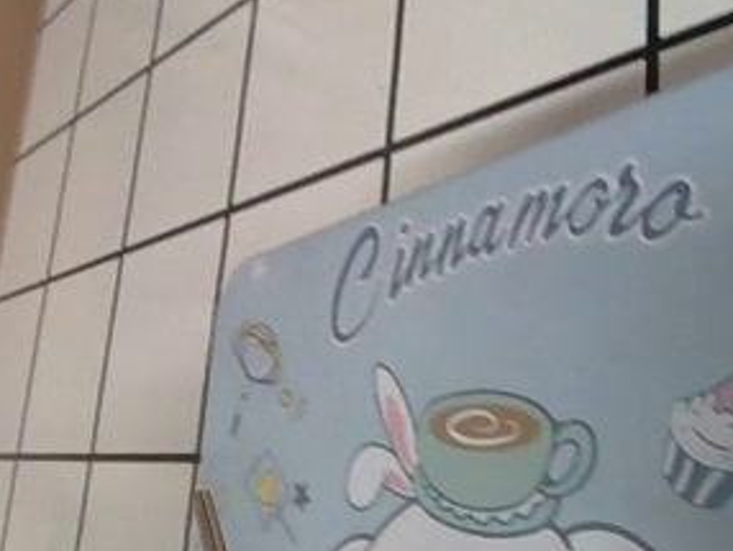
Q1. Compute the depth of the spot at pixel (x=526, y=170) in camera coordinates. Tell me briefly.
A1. Roughly 17.2 cm.

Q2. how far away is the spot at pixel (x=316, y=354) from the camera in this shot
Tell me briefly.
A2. The camera is 20.7 cm from the spot at pixel (x=316, y=354).

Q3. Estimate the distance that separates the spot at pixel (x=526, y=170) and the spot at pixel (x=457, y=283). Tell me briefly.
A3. The distance is about 2.3 cm.

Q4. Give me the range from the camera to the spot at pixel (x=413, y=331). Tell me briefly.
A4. Approximately 18.5 cm.

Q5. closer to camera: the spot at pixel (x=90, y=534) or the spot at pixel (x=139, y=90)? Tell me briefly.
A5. The spot at pixel (x=90, y=534), it seems.

